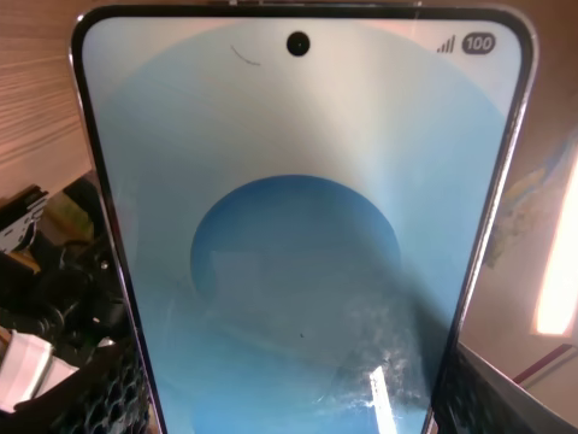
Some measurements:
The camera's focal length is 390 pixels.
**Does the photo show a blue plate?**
no

**Distance of point <16, 165> from the lens in cm?**
48.2 cm

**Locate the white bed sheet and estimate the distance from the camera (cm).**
white bed sheet not visible

**Locate the phone with one point.**
<299, 242>

